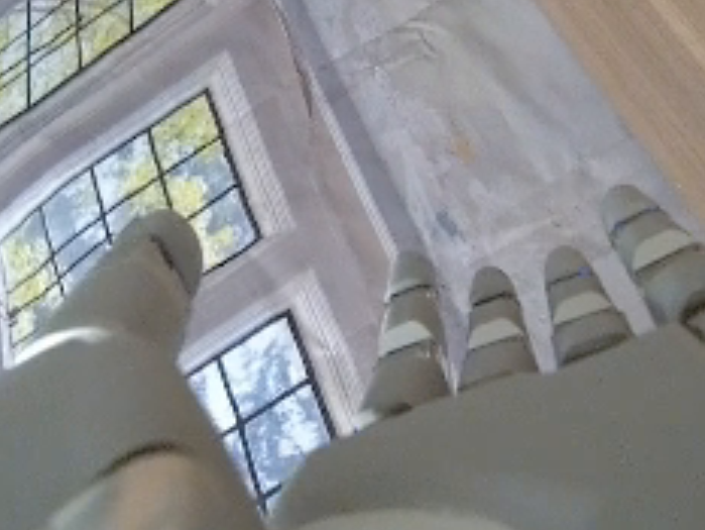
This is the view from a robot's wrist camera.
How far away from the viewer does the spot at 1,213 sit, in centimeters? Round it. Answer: About 71 cm from the camera.
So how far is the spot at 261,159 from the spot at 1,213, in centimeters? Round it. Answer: Looks like 30 cm.
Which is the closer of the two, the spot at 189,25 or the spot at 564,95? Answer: The spot at 564,95, I think.
